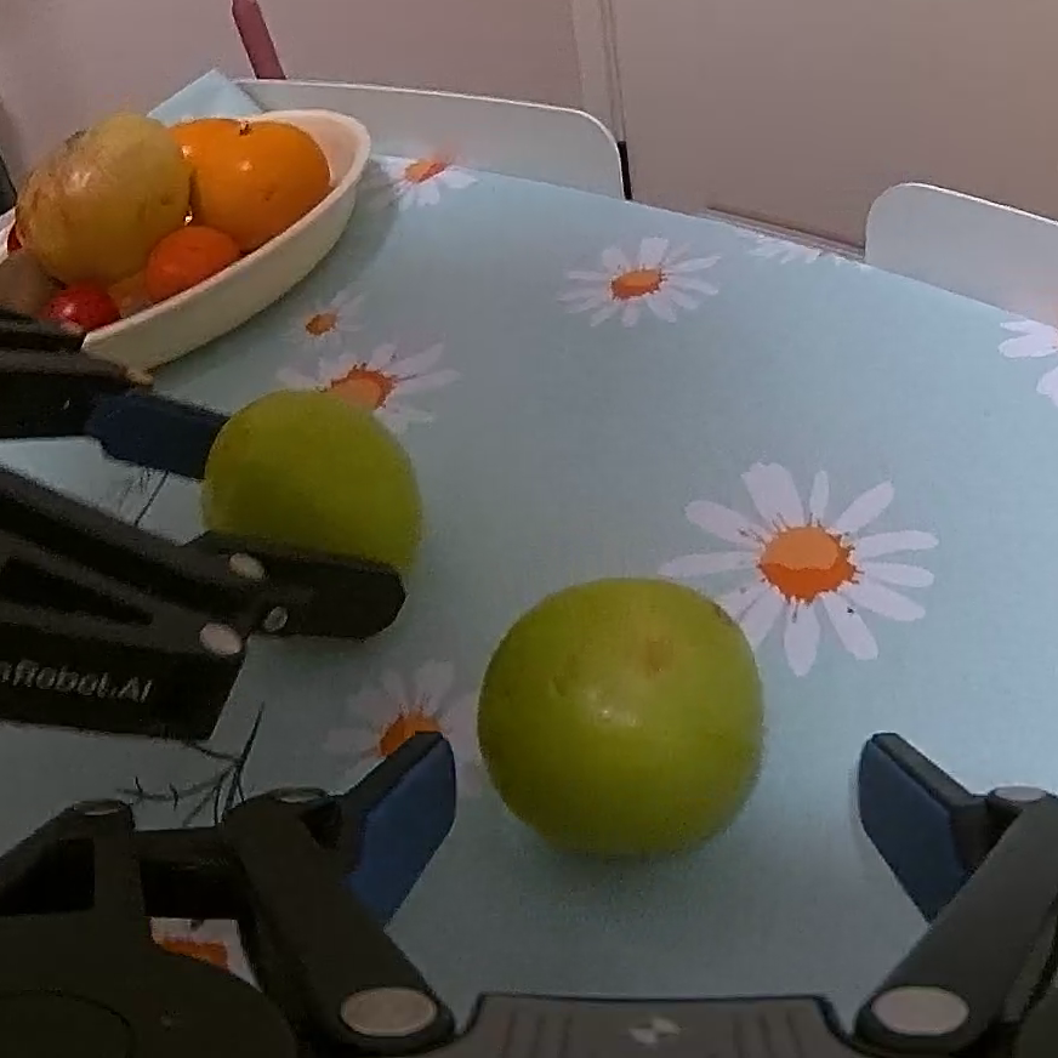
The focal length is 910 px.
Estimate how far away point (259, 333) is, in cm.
31.1
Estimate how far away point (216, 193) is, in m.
0.31
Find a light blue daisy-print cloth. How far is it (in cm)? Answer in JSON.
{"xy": [985, 536], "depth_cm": 21.9}
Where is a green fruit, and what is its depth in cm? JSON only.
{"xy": [621, 689], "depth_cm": 14.6}
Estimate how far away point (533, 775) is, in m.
0.15
